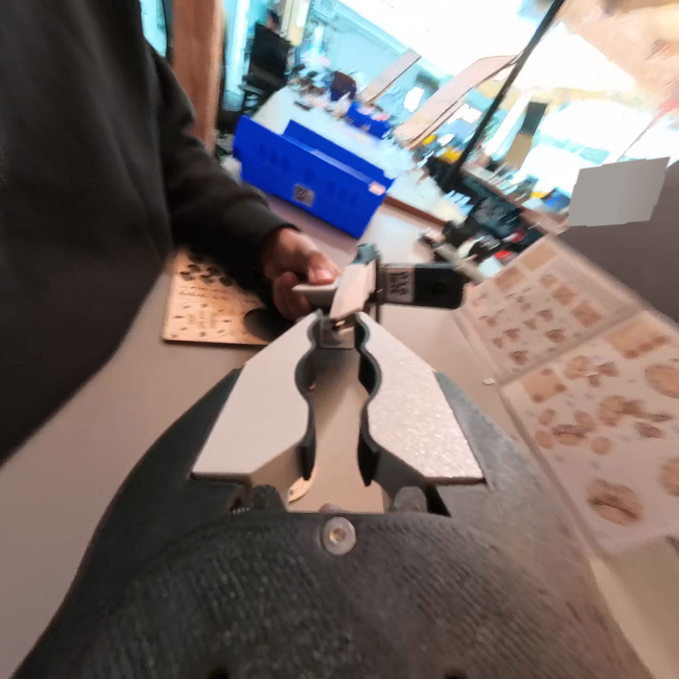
Which one is less deep in the scene, point (339, 137) or point (160, 271)? Return JSON.
Answer:
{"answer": "point (160, 271)"}
Is point (252, 103) at less than 5m from the camera? Return JSON.
Answer:
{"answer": true}
Depth reading at point (568, 52)? (in m) Return JSON.
Answer:
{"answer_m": 4.48}
Tell me which of point (649, 267) and point (429, 26) sits nearer to the lens. Return JSON.
Answer:
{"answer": "point (649, 267)"}
distance camera point (421, 100)
(in m) Return JSON.
Answer:
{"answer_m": 4.43}
